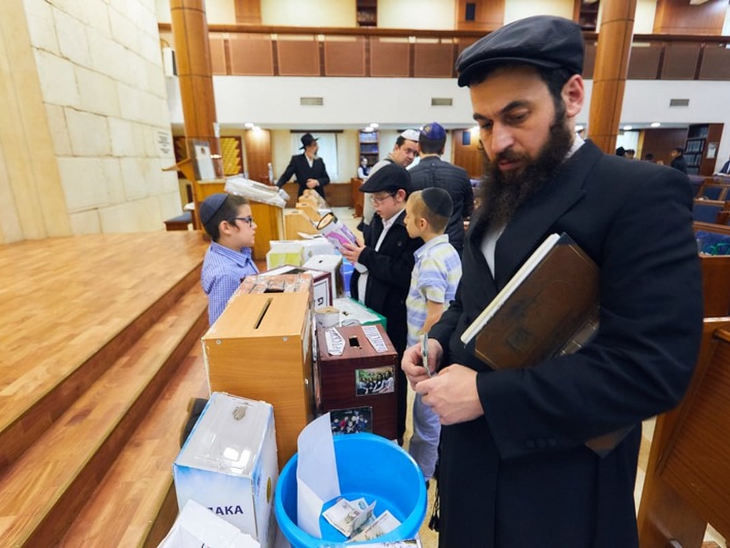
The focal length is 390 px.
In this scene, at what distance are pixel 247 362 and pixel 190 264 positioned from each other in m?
2.95

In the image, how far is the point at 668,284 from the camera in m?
0.55

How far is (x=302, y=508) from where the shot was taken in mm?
970

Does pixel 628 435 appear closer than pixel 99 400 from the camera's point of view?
Yes

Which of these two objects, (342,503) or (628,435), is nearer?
(628,435)

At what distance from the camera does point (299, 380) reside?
110 centimetres

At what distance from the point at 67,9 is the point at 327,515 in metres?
6.89

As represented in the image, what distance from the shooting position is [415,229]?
1.72 m

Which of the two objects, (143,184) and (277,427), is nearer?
(277,427)

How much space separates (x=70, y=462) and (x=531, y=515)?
1565 mm

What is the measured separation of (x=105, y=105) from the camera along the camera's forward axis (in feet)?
19.2

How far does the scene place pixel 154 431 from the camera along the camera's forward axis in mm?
1761

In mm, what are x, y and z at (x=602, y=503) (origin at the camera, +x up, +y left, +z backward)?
(-425, -441, -720)

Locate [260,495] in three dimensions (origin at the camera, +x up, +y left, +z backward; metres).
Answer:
(-0.54, 0.25, -0.95)

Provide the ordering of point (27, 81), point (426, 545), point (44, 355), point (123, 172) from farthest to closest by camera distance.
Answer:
1. point (123, 172)
2. point (27, 81)
3. point (44, 355)
4. point (426, 545)

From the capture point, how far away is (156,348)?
2.33 metres

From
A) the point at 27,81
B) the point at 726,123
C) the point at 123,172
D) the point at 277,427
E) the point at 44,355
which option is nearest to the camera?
the point at 277,427

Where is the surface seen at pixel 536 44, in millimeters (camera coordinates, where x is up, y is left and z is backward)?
(361, -270, -612)

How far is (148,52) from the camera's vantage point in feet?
23.4

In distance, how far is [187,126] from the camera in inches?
199

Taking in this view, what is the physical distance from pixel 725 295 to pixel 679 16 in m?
14.1

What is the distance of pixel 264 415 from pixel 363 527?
0.39 m

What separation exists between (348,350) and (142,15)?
27.4 feet
